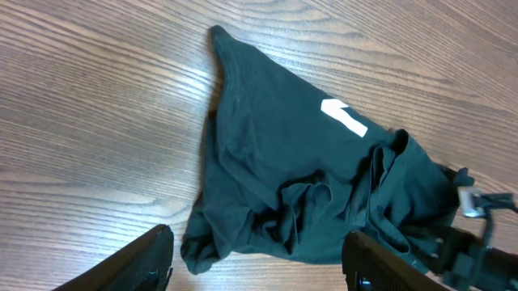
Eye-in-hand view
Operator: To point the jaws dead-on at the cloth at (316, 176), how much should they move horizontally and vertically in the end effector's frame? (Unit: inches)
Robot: Aligning the claw with the cloth at (316, 176) in the end effector's frame takes 3.1 in right and 5.0 in down.
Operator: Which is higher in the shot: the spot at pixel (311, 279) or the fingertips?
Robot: The fingertips are higher in the shot.
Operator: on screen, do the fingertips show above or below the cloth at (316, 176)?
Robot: The fingertips appear below the cloth at (316, 176) in the picture.
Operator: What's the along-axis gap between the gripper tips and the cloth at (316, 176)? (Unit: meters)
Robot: The cloth at (316, 176) is 0.241 m ahead.
